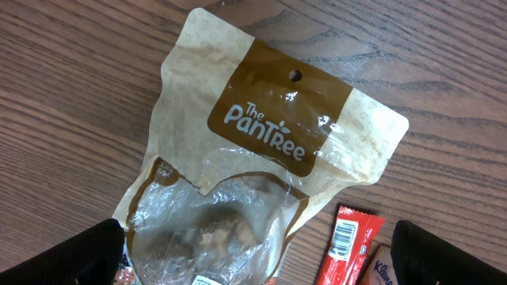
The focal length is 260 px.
Assuming x increases rightward, does the printed barcode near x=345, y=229 have a smaller x-coordinate than the image's centre pixel?

no

If the camera pans left, will the printed barcode drift toward the middle of the frame?

no

